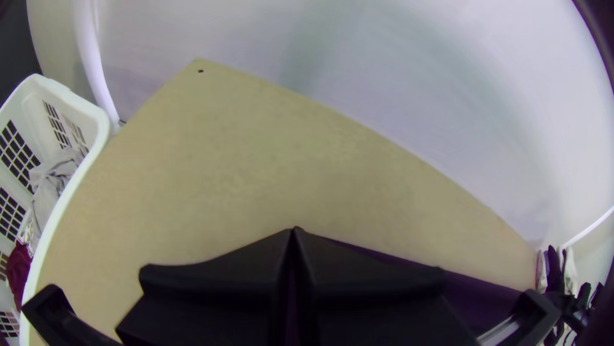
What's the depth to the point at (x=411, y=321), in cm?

3.4 cm

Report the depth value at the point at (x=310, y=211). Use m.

0.185 m

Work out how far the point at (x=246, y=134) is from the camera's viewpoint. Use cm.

20.5 cm

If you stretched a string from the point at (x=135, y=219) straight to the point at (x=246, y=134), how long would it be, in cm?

12.7 cm

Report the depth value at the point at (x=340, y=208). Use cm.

19.4 cm

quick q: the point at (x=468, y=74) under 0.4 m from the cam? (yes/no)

yes

